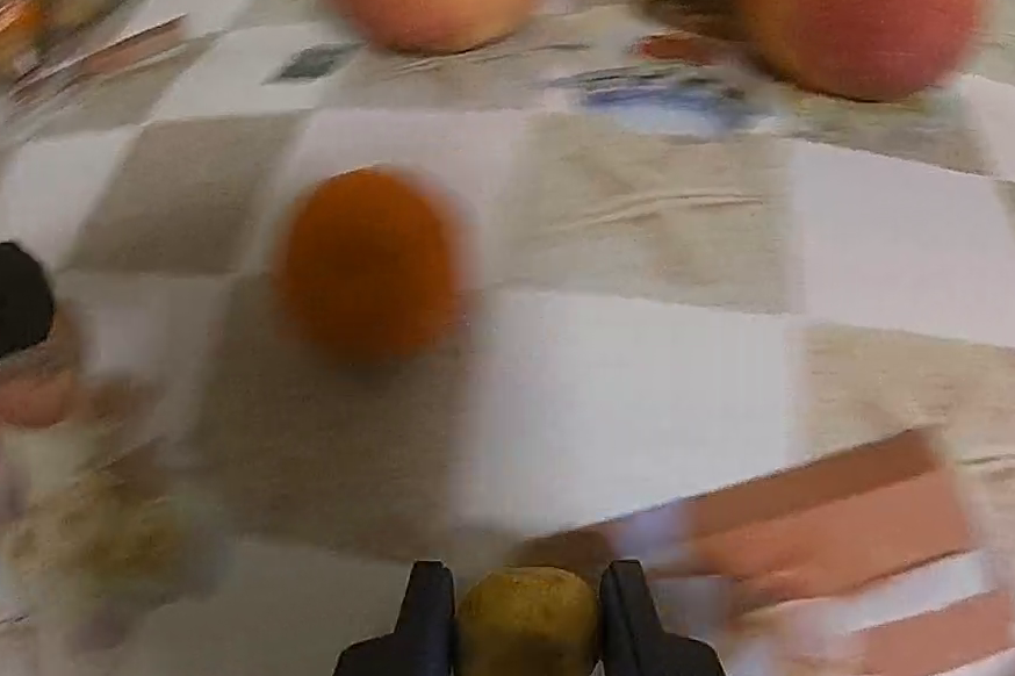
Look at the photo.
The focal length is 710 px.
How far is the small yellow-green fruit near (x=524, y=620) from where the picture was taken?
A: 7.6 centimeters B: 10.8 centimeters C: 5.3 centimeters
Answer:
B
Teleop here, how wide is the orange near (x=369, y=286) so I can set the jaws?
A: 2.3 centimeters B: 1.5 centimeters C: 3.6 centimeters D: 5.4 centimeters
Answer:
C
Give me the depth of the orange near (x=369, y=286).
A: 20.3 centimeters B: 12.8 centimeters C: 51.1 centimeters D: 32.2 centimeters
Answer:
B
